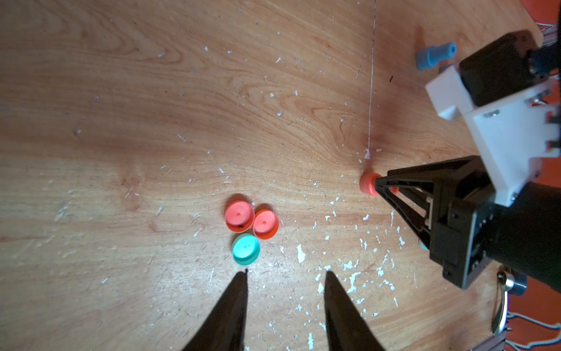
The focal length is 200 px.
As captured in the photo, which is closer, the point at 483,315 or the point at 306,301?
the point at 306,301

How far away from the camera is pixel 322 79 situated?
21.2 cm

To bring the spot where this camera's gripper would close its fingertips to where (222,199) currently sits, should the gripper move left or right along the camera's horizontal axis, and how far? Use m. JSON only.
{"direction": "left", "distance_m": 0.054}

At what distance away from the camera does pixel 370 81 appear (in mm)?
243

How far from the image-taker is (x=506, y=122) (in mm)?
124

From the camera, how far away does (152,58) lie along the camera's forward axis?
0.14 meters

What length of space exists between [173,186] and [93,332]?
111mm

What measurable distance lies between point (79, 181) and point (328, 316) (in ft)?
0.57

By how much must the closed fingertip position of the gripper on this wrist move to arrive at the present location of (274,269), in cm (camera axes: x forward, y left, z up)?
(10.9, 0.9, -4.6)

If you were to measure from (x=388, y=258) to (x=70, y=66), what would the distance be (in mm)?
378

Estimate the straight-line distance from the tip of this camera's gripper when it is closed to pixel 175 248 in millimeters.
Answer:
111

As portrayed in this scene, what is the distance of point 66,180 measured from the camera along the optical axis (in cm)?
13.0

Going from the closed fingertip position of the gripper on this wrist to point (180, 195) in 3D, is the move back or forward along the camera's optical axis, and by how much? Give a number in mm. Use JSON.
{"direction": "forward", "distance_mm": 65}

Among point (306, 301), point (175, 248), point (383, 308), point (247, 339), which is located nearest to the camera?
point (175, 248)

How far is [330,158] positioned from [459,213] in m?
0.12

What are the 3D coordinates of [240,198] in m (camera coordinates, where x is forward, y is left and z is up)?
(0.183, 0.040, -0.025)

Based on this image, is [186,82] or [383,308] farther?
[383,308]

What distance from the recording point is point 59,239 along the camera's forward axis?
130mm

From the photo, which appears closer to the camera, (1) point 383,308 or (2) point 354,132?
(2) point 354,132

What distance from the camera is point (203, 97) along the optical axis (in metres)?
0.16

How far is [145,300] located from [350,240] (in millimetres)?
216

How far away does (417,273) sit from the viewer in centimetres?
32.2

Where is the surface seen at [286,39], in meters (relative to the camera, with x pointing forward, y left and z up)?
(0.190, -0.003, 0.118)

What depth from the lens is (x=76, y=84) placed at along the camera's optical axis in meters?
0.13

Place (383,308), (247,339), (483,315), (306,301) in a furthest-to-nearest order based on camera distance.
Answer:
1. (483,315)
2. (383,308)
3. (306,301)
4. (247,339)

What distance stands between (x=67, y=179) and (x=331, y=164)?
0.22m

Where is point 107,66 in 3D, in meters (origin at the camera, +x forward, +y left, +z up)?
(0.134, 0.120, 0.066)
